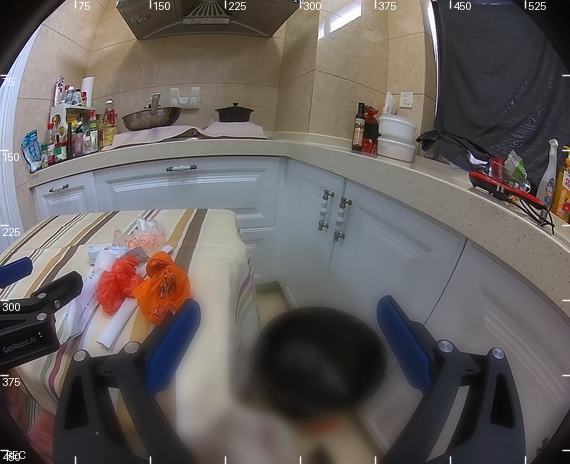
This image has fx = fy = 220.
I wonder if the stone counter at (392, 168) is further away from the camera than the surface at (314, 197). No
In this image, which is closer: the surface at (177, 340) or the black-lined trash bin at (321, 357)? The surface at (177, 340)
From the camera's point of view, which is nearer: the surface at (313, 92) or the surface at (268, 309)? The surface at (313, 92)
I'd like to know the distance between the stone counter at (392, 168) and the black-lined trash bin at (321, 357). ~45.0 cm
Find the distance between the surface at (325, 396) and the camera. ~36.9 cm
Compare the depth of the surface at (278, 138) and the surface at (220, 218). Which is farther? The surface at (278, 138)
